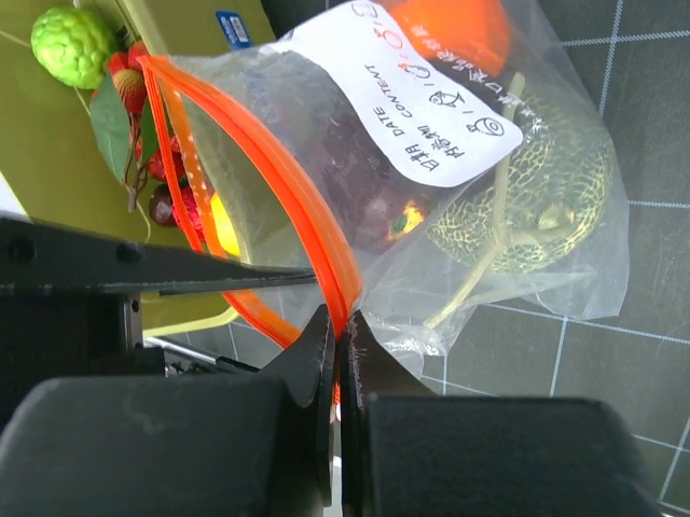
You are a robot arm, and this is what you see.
distance camera to the point at (19, 228) - 117 millimetres
farther item, the point at (217, 245) vs the point at (63, 22) - The point at (63, 22)
est. distance the point at (56, 320) to the point at (671, 378) - 423 millimetres
